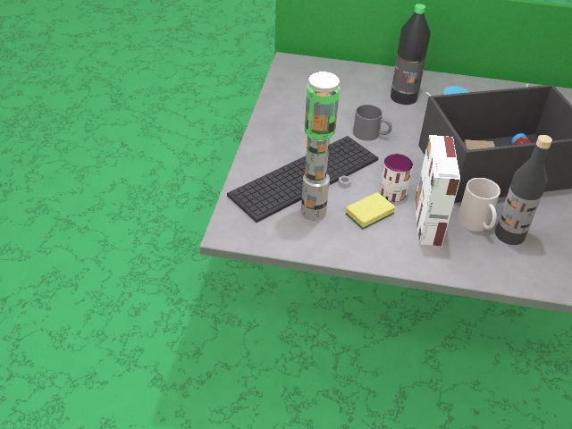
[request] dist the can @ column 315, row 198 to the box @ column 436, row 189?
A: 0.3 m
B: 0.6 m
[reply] A
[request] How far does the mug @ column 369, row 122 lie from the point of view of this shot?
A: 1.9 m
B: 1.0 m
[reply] A
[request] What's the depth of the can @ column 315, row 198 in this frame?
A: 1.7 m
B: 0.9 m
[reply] A
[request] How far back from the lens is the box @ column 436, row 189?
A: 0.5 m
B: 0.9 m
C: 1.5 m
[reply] C
